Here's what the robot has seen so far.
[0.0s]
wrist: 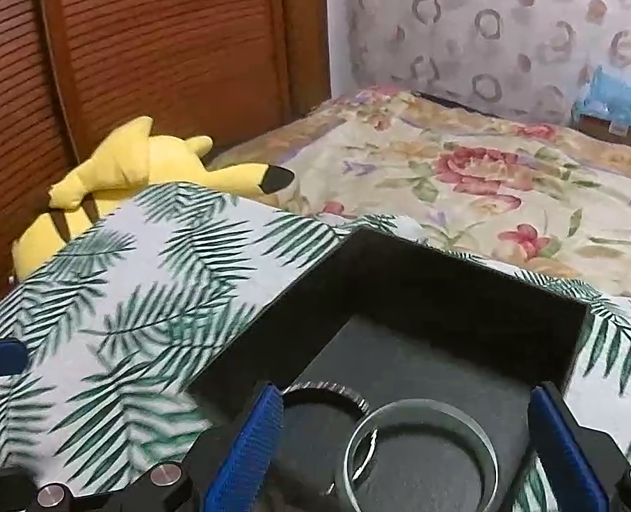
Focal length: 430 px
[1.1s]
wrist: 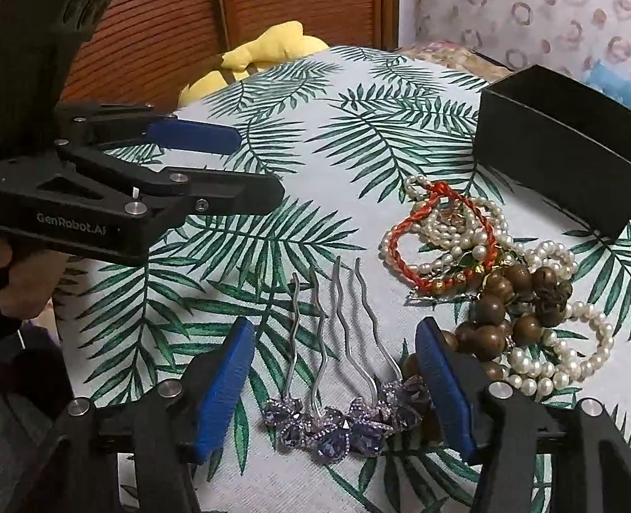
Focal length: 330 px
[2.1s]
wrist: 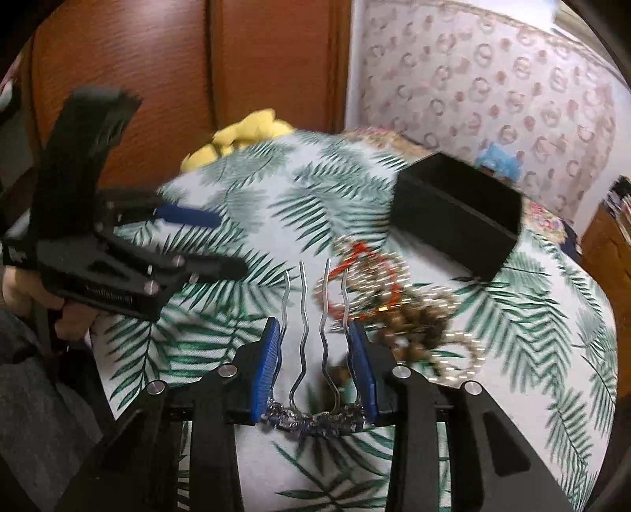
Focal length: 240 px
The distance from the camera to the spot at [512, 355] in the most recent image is 0.137m.
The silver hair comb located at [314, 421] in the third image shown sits 0.116m from the camera.
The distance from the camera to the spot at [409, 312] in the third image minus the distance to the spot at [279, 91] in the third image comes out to -0.764m.
